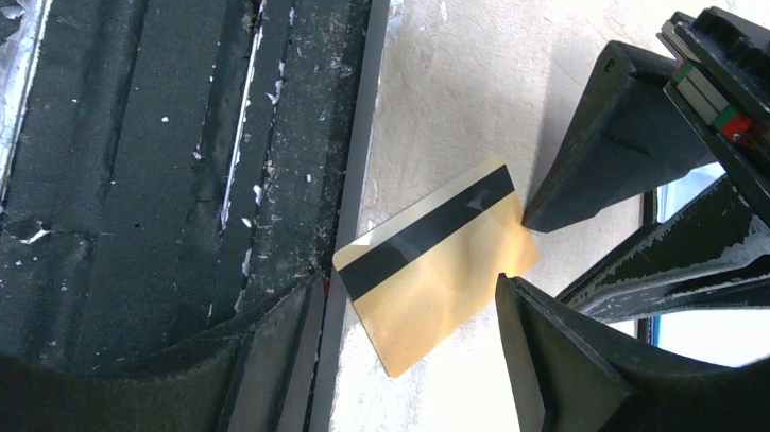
Measured sideways from the fingers, the position of the gold credit card seen at (x=418, y=268) is 0.003 metres to the right.
In the pointing direction, the distance still to close between the jaws and the gold credit card seen at (x=418, y=268) is 0.014 metres.
